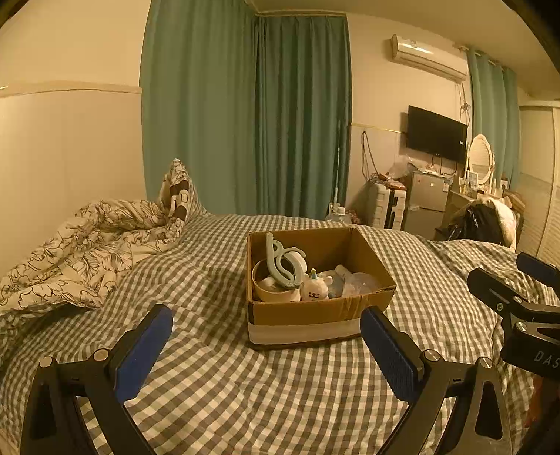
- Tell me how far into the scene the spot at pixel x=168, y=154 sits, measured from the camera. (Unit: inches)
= 35.8
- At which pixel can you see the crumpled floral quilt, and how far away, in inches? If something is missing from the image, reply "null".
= x=82, y=255, 15.4 in
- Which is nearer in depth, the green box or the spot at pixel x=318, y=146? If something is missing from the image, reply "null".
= null
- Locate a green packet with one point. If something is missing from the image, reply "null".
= null
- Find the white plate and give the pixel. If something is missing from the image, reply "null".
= null
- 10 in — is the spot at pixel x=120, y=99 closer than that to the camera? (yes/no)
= No.
